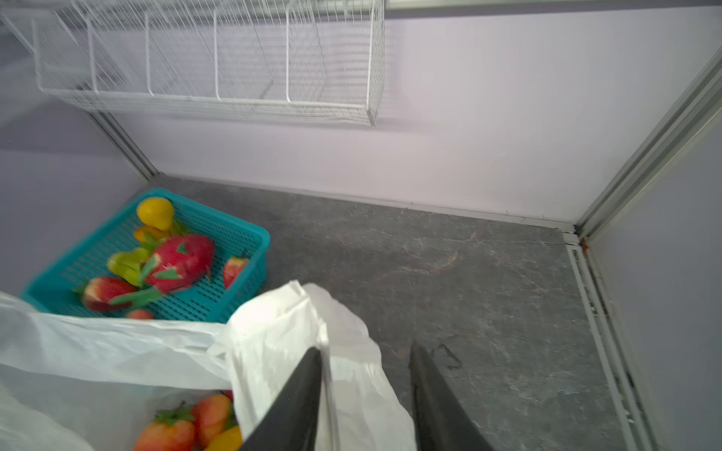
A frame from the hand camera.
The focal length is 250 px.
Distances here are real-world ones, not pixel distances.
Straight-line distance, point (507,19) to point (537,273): 41 centimeters.
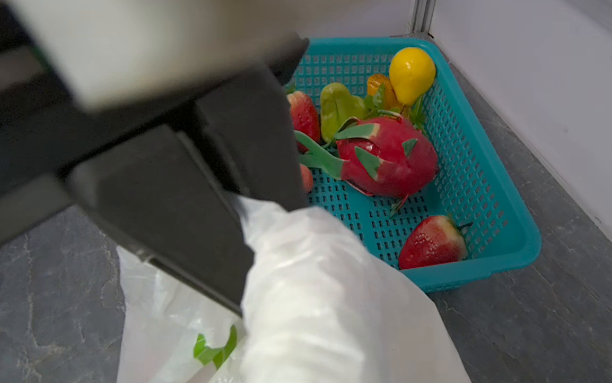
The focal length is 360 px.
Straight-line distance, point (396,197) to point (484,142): 12 centimeters.
